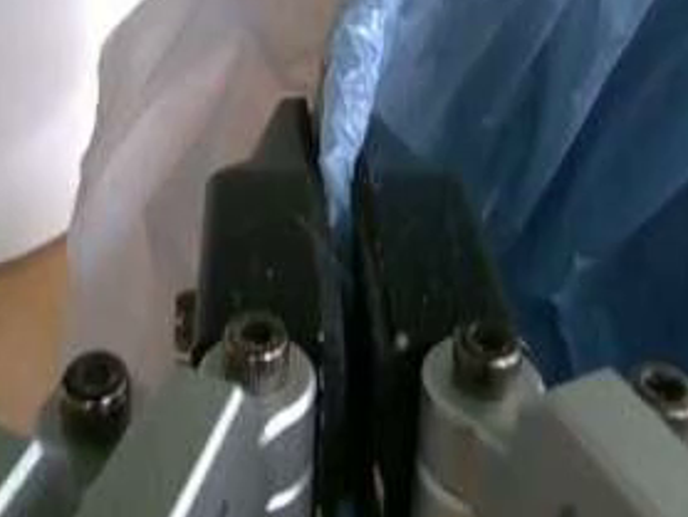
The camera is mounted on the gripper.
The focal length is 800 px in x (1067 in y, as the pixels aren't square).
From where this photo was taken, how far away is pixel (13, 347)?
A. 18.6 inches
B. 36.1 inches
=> A. 18.6 inches
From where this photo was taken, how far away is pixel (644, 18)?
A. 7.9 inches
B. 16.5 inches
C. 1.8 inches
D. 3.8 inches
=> A. 7.9 inches
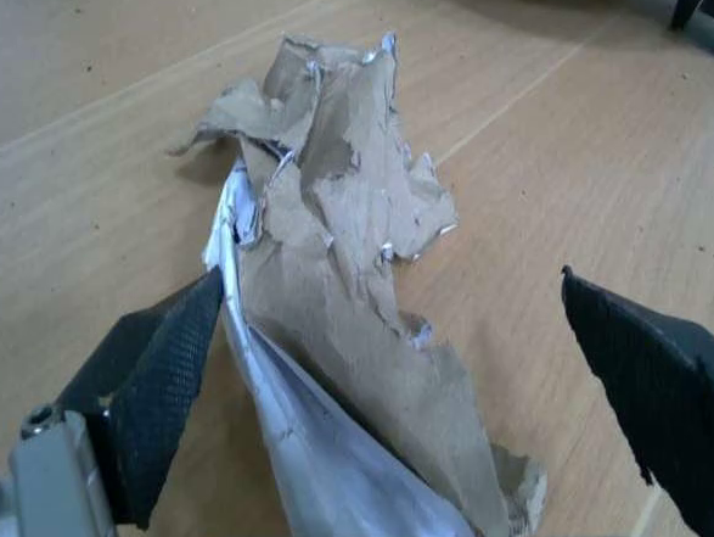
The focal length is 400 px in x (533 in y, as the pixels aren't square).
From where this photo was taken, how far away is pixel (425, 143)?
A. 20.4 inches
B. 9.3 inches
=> B. 9.3 inches
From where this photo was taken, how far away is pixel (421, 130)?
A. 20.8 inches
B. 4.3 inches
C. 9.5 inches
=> C. 9.5 inches
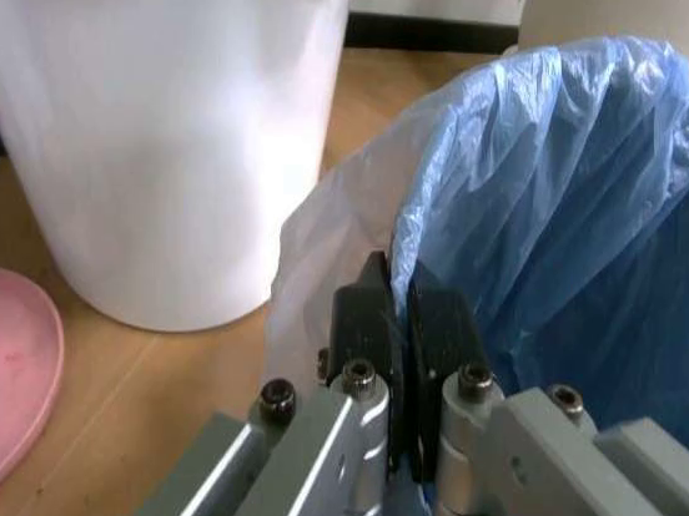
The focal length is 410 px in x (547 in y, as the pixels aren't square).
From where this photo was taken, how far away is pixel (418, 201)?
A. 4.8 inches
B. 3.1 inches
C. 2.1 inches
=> A. 4.8 inches
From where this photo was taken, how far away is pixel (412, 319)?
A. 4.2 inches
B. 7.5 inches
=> A. 4.2 inches
